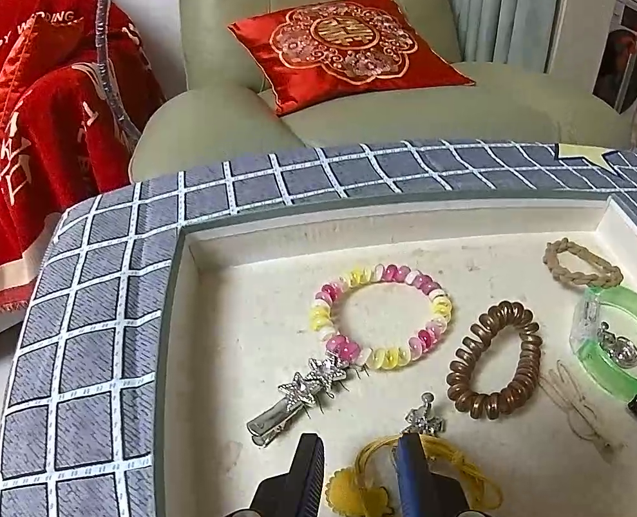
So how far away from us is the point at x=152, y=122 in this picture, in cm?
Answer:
about 61.3 centimeters
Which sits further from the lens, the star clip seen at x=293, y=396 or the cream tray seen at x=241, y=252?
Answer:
the cream tray
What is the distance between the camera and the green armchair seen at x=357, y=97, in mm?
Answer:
about 703 millimeters
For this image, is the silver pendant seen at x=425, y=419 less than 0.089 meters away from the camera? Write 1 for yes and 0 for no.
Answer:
0
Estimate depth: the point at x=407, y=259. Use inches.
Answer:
about 8.8 inches
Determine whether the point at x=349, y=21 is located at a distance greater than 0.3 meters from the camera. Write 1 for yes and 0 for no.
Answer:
1
